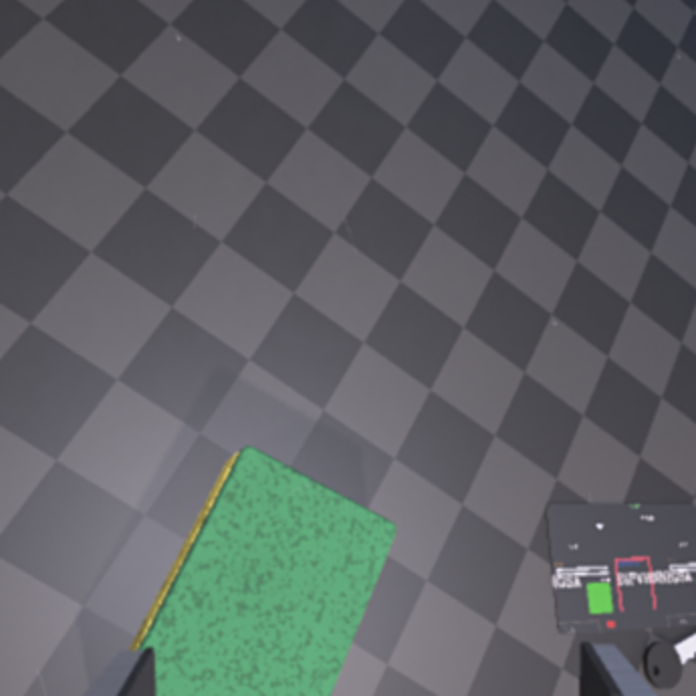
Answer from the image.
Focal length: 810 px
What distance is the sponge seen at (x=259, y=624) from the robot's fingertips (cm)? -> 12.4 cm.
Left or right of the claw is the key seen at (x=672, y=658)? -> Right.
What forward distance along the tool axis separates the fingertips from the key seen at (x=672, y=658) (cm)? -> 19.0 cm.
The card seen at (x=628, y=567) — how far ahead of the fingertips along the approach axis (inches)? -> 7.9 in.
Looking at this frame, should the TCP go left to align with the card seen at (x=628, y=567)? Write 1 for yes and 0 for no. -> 0
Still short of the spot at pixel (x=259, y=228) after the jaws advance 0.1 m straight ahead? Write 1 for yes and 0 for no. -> 1
